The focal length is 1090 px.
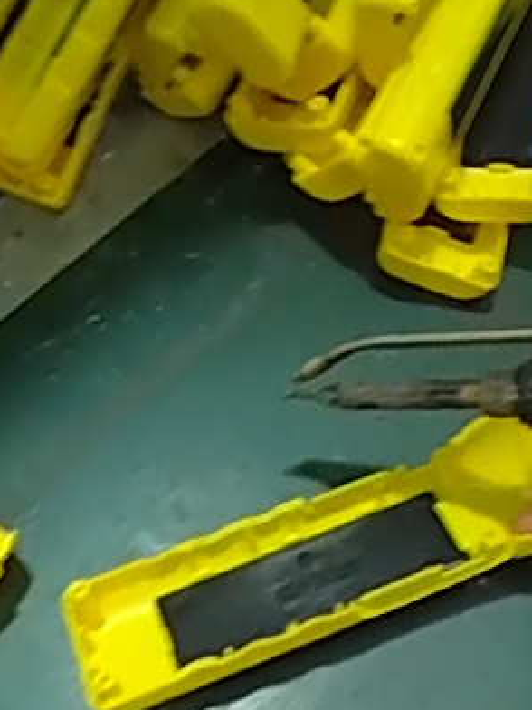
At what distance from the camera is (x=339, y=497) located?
0.34 meters

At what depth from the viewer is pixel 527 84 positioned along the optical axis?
0.41m

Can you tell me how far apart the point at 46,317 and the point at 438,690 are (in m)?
0.18

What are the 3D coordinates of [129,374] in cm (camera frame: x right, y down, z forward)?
(-4.6, 0.7, 37.3)

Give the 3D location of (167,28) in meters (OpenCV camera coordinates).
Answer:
(-0.034, -0.112, 0.378)

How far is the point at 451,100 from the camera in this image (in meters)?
0.35

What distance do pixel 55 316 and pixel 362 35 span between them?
14.2 cm

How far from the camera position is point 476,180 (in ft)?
1.28

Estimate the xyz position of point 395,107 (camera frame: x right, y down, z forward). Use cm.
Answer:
(4.2, -8.0, 35.2)

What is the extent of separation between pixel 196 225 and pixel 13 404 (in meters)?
0.09

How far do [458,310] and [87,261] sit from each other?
5.26 inches

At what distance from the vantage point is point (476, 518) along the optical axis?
1.101ft

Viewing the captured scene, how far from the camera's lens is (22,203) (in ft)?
1.32

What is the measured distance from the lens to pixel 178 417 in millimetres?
368

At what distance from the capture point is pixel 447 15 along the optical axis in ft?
1.17

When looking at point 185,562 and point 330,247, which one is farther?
point 330,247

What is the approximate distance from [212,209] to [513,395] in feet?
0.50

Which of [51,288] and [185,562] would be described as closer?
[185,562]

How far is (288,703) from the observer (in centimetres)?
31.8

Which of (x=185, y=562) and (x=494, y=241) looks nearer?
(x=185, y=562)

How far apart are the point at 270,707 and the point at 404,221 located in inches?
6.39
